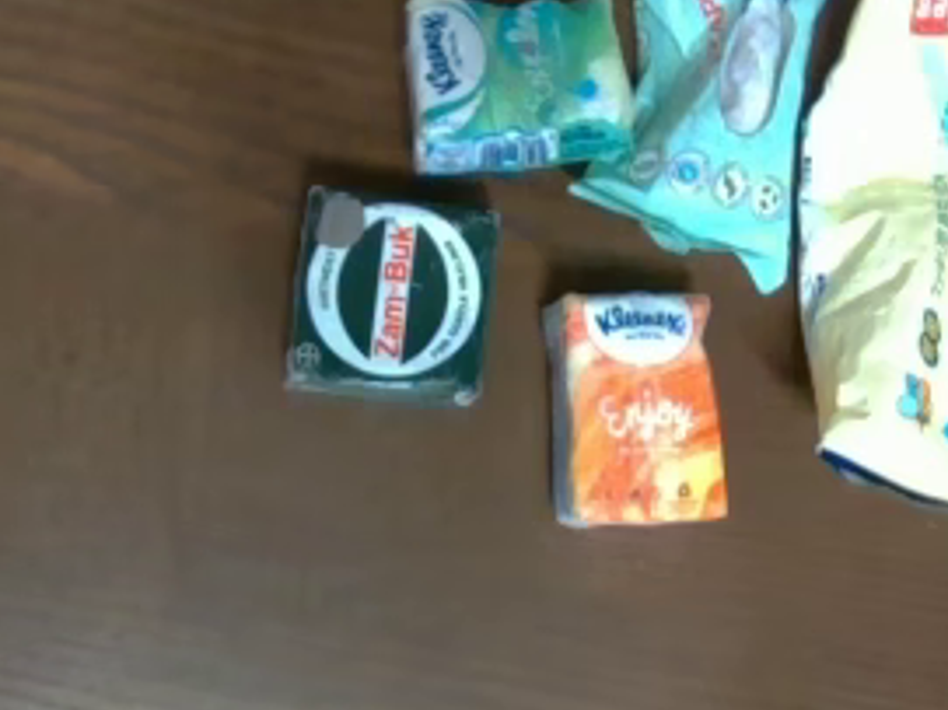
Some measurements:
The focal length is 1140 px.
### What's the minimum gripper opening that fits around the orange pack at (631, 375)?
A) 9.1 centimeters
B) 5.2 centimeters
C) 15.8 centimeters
B) 5.2 centimeters

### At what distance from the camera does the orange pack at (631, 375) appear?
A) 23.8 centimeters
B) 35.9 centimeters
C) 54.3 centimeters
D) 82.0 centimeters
B) 35.9 centimeters

